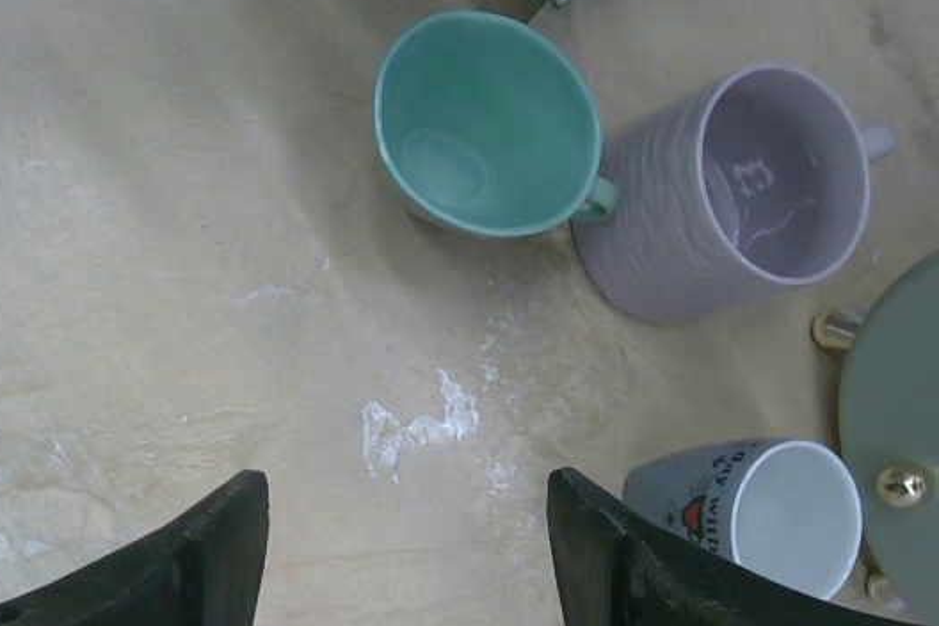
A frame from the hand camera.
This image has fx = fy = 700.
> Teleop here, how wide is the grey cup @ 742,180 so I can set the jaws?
8.5 cm
